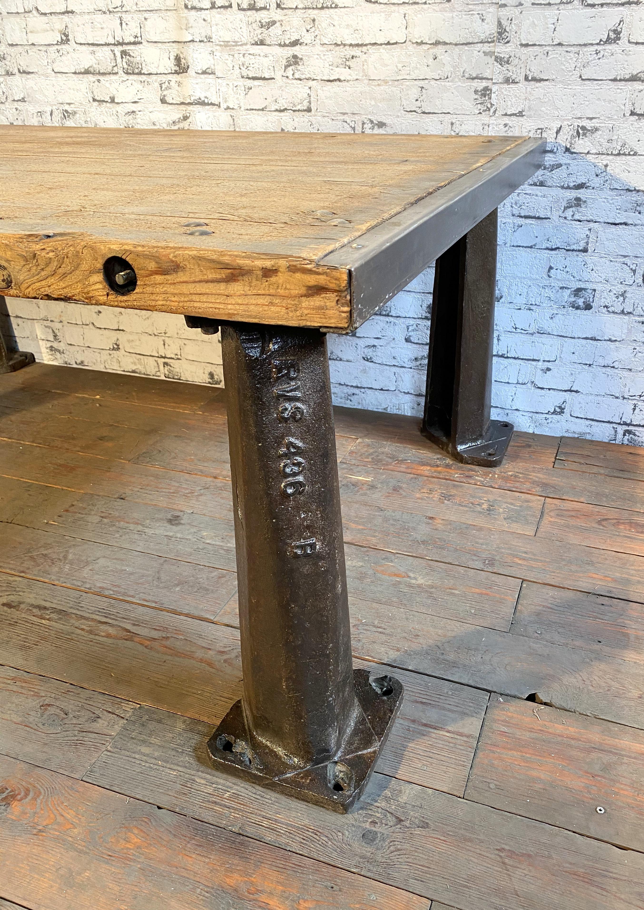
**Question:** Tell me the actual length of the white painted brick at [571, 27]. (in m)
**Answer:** 0.22

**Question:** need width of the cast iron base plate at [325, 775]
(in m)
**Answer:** 0.23

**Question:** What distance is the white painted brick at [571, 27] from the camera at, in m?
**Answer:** 2.54

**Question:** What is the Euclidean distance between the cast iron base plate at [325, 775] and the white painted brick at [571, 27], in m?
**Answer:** 1.67

